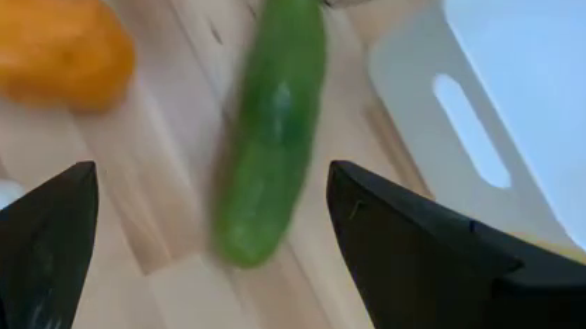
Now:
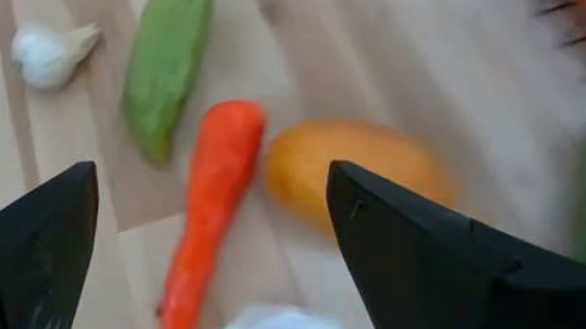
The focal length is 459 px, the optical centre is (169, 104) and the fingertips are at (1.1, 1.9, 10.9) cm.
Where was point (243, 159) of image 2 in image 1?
out of view
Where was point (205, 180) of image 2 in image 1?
out of view
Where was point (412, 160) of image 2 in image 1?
[87, 23]
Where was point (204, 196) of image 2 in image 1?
out of view
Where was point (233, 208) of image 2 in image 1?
out of view
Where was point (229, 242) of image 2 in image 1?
out of view
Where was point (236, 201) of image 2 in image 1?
out of view
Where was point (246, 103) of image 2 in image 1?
out of view
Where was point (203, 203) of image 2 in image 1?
out of view
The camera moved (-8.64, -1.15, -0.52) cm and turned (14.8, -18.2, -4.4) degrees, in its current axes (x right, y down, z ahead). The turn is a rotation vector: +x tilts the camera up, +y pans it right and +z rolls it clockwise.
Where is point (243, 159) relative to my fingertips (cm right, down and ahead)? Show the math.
Same point in image 1: out of view, so can't triangulate
Depth by eye ~ 25.3 cm
Right of the camera = (x - centre x) * depth / focal length = (243 - 169) * 25.3 / 459 = 4.1 cm
Down from the camera = (y - centre y) * depth / focal length = (159 - 104) * 25.3 / 459 = 3.0 cm
Offset = (right, down, depth) - fingertips = (4.1, 3.0, 25.3) - (1.1, 1.9, 10.9) = (3.0, 1.1, 14.4) cm
Would closing now pinch that exact spot? no
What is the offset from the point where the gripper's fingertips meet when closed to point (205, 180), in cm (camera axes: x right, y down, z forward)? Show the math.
Same point in image 1: out of view, so can't triangulate
Depth by eye ~ 25.2 cm
Right of the camera = (x - centre x) * depth / focal length = (205 - 169) * 25.2 / 459 = 2.0 cm
Down from the camera = (y - centre y) * depth / focal length = (180 - 104) * 25.2 / 459 = 4.2 cm
Offset = (right, down, depth) - fingertips = (2.0, 4.2, 25.2) - (1.1, 1.9, 10.9) = (0.9, 2.3, 14.3) cm
Would closing now pinch that exact spot? no
